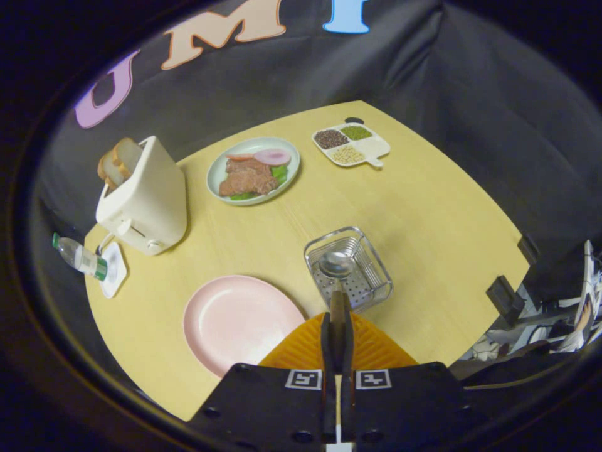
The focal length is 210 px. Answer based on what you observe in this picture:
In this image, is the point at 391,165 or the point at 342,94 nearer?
the point at 391,165

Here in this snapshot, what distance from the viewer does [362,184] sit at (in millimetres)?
412

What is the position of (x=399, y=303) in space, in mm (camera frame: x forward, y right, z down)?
(277, 152, 142)

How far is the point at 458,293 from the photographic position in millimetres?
268

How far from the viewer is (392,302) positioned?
0.280 meters

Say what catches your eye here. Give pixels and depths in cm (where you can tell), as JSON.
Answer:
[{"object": "metal spoon", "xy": [337, 265]}, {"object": "water bottle", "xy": [79, 256]}, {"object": "wire cutlery holder", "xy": [376, 284]}, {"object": "white toaster", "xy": [144, 197]}, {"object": "pink plate", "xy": [235, 322], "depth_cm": 27.6}]

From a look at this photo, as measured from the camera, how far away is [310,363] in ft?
0.245

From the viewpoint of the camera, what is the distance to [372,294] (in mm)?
274

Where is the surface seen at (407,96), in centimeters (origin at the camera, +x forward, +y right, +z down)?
(66.5, 44.3, -69.5)

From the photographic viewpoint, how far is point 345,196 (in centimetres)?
39.7

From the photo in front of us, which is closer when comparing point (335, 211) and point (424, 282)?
point (424, 282)

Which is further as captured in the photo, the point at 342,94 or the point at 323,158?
the point at 342,94

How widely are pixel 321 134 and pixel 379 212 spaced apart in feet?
0.947

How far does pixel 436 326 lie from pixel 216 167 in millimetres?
577

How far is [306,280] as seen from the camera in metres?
0.314

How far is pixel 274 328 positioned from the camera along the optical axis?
269 millimetres

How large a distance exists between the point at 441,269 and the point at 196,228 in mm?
475

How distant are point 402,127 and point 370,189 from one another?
362 mm
